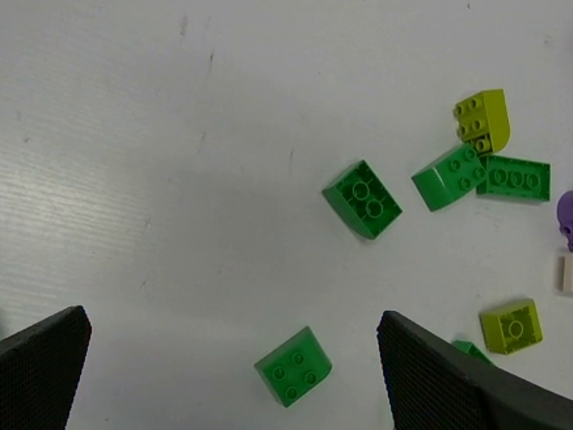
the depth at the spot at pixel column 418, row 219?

It's about 15.7 in away.

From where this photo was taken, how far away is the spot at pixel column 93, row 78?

12.9 in.

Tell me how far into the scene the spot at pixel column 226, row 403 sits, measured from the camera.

Somewhere near 13.0 in.

